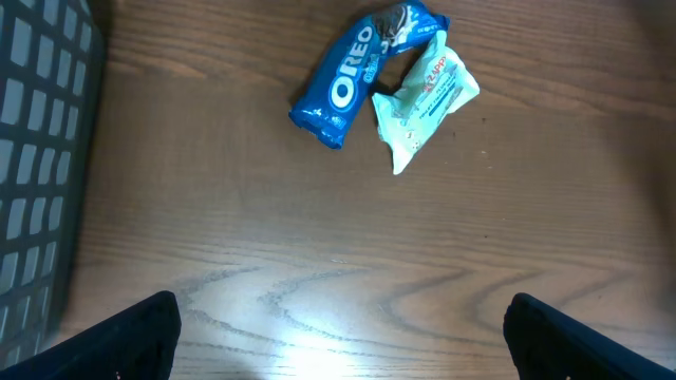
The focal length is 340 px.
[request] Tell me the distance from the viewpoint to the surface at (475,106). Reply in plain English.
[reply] Seen from the camera, the surface at (475,106) lies at a depth of 37.3 centimeters.
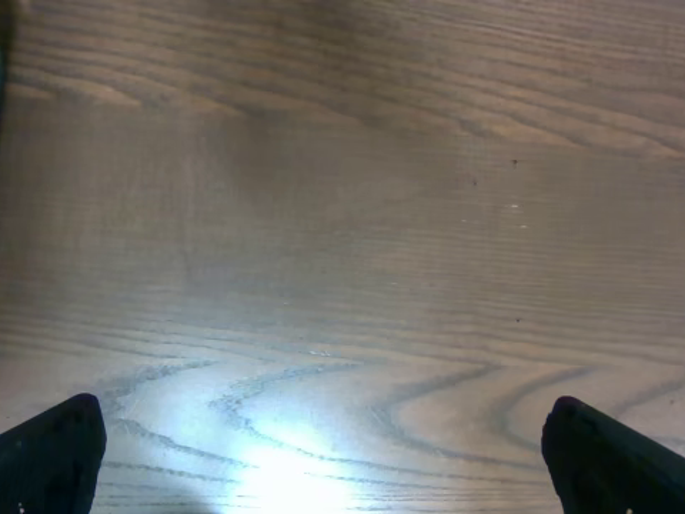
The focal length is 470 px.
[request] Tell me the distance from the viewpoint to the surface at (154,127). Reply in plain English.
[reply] Seen from the camera, the surface at (154,127) lies at a depth of 33.0 centimeters.
